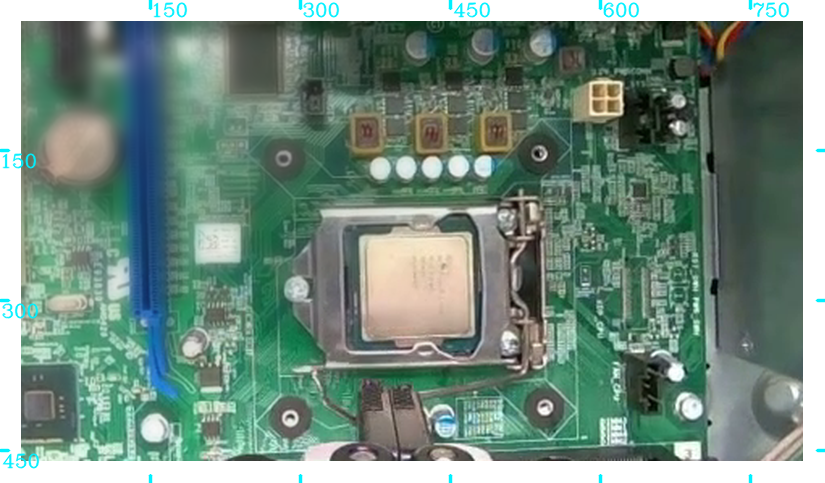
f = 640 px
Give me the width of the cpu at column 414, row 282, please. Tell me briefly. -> About 1.3 inches, judging by the image.
